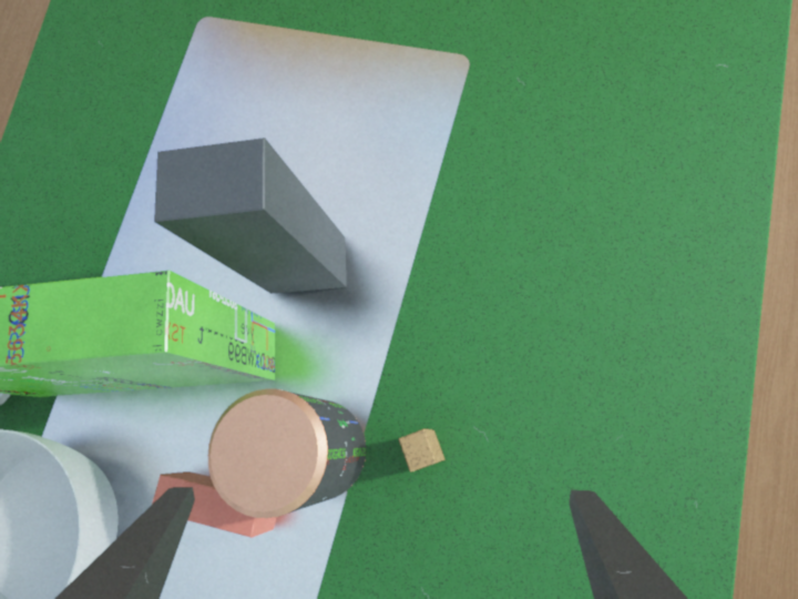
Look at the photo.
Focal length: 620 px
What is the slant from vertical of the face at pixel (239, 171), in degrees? Approx. 90 degrees.
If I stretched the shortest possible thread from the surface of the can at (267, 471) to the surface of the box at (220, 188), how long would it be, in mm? Approx. 87mm.
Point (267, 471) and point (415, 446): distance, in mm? Approx. 96mm.
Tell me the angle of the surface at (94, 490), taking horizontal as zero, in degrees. Approx. 78 degrees.
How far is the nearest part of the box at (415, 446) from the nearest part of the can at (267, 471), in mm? Approx. 33mm.
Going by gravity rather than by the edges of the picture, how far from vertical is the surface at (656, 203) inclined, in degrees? Approx. 90 degrees.
